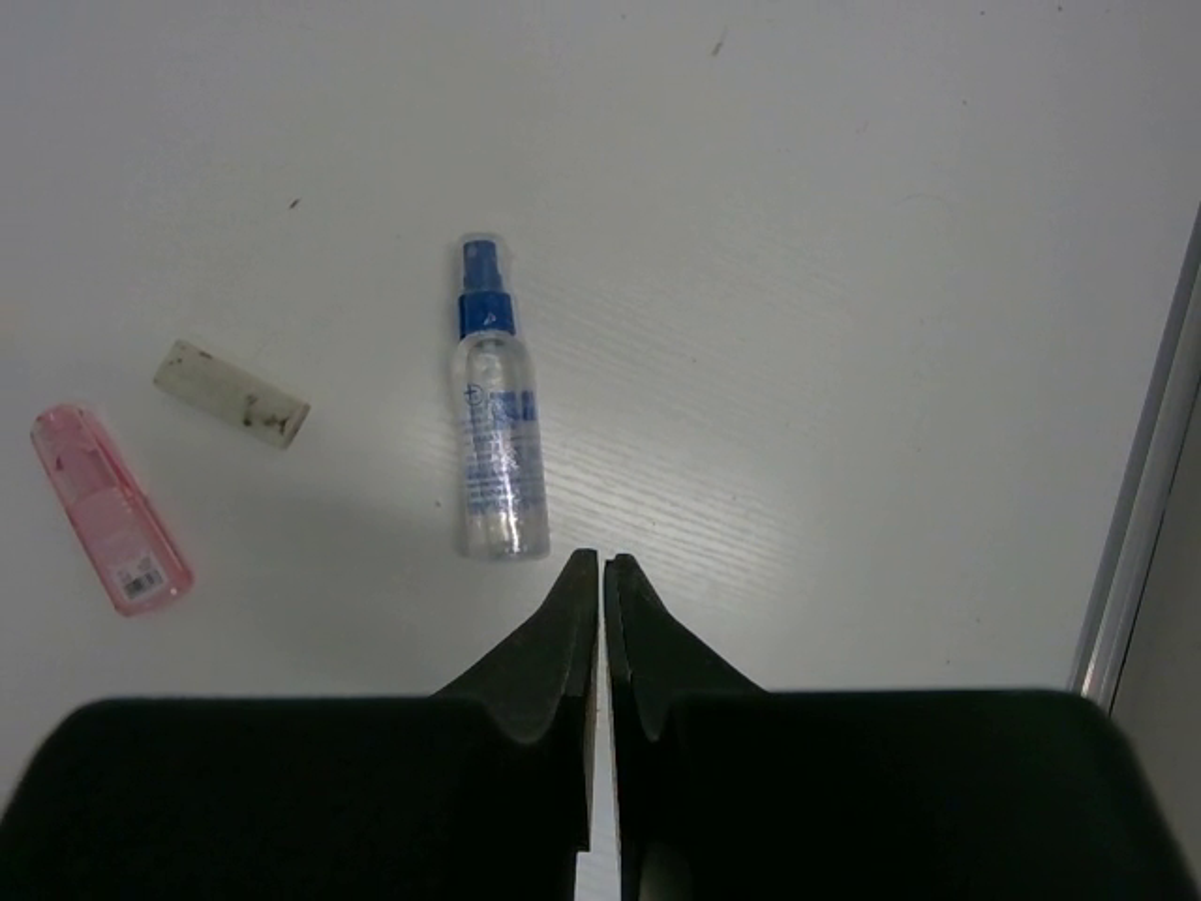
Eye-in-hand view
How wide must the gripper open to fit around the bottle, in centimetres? 3.5 cm.
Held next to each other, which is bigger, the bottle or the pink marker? The bottle.
